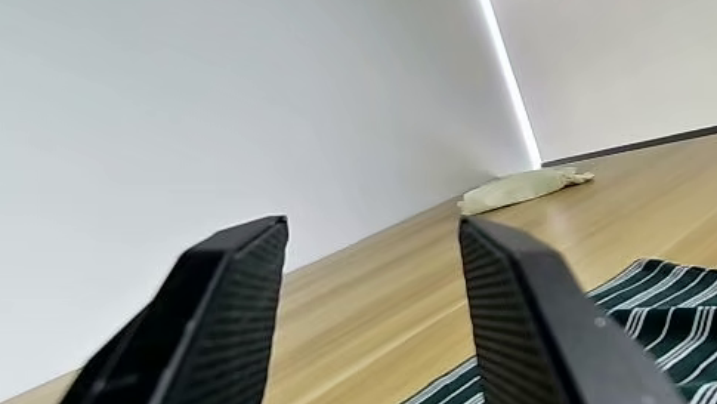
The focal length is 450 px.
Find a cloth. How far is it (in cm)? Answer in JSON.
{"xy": [529, 184], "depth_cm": 77.6}
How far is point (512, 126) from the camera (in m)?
1.029
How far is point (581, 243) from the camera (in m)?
0.466
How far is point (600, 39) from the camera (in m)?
0.894
